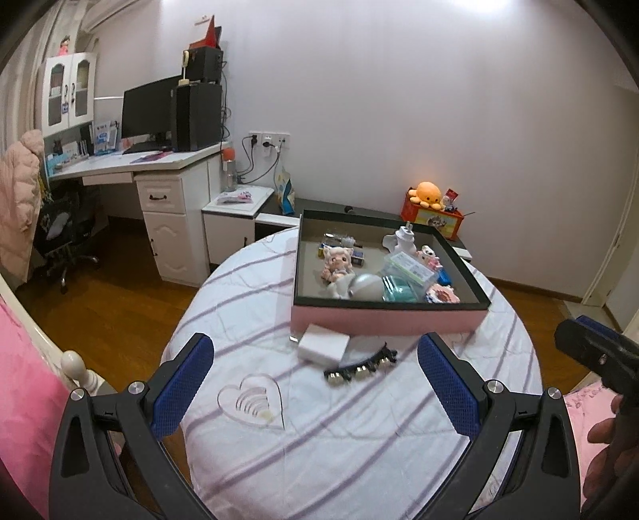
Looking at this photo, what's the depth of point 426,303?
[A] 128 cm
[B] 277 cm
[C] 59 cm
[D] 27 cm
[D]
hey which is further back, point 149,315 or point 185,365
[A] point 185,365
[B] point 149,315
[B]
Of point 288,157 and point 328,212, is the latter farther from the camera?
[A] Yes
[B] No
[B]
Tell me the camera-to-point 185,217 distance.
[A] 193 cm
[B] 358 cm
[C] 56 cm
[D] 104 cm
[D]
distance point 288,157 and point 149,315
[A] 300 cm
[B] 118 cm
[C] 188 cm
[B]
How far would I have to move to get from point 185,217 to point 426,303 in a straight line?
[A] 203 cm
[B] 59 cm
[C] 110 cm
[C]
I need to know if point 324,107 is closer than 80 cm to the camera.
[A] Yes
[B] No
[B]
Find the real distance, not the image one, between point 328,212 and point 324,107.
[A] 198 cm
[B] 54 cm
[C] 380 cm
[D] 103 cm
[D]
